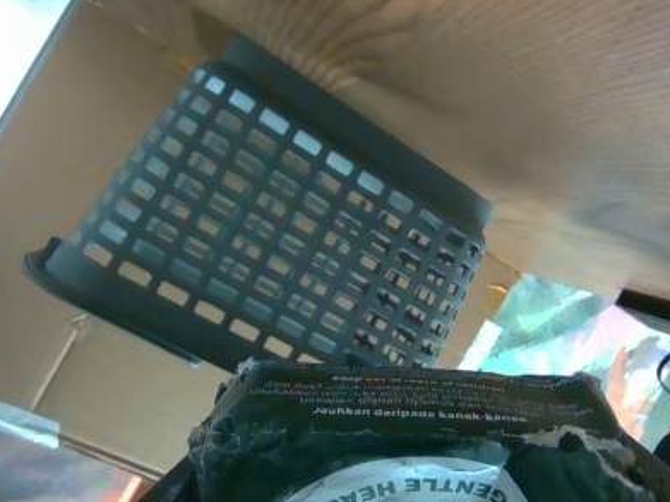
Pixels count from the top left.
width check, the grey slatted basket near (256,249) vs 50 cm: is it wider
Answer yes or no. No.
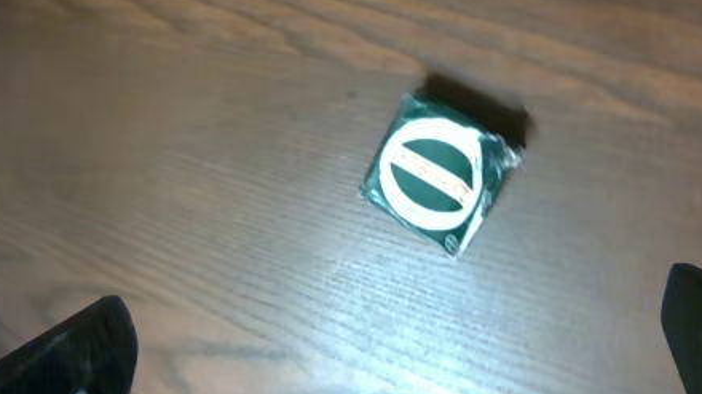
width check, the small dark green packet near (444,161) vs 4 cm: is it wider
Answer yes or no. Yes.
